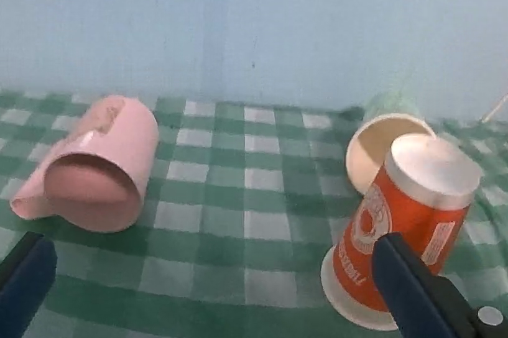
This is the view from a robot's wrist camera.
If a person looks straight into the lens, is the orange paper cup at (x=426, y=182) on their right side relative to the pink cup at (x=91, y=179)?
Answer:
No
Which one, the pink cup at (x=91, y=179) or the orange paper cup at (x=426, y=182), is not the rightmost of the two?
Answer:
The pink cup
